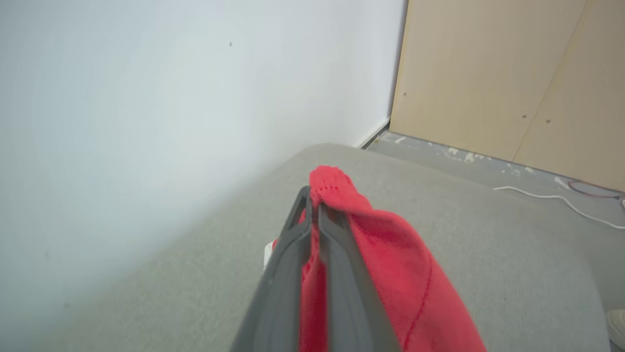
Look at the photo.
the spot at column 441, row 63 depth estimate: 96 cm
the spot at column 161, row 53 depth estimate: 36 cm
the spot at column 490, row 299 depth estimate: 25 cm
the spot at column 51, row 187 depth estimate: 31 cm
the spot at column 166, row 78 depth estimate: 38 cm
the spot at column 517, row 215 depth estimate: 37 cm
